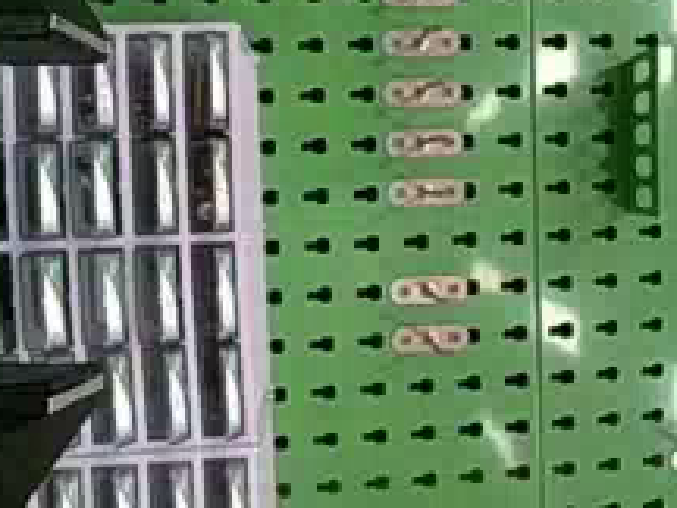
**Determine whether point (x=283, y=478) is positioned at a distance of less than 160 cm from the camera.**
yes

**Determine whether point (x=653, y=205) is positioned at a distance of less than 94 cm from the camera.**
yes

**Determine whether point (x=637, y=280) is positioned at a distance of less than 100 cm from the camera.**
yes

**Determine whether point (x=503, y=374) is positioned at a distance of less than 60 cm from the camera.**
no

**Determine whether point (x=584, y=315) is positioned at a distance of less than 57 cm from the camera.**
no

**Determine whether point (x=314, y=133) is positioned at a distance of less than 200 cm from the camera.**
yes

